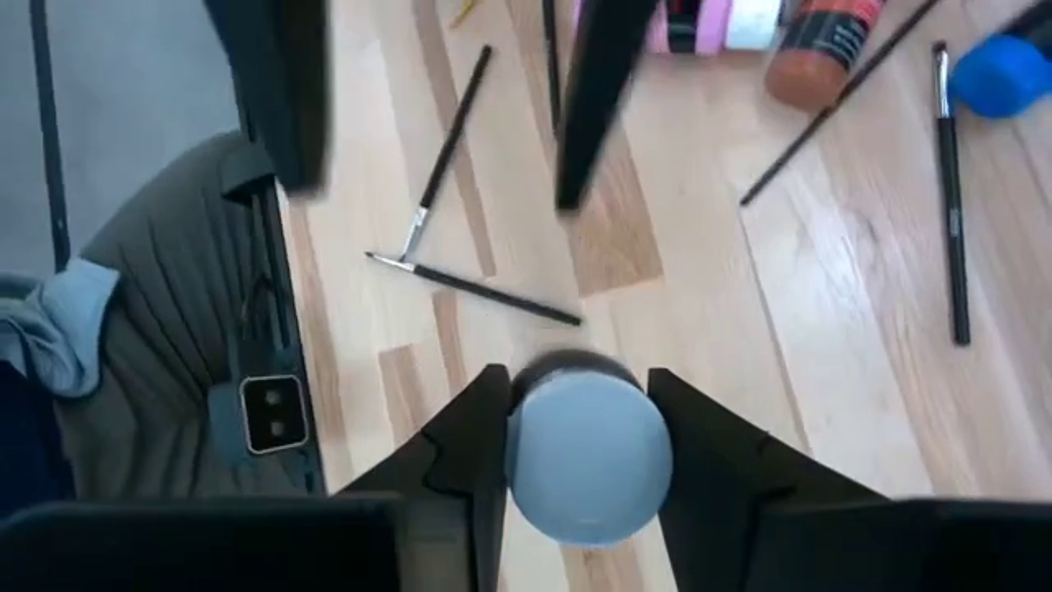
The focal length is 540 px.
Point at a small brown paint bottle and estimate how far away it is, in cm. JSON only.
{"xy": [830, 25], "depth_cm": 23.3}
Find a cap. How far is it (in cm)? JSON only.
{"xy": [589, 443], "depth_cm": 8.1}
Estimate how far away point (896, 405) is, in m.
0.244
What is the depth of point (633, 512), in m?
0.081
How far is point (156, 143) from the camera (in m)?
1.533
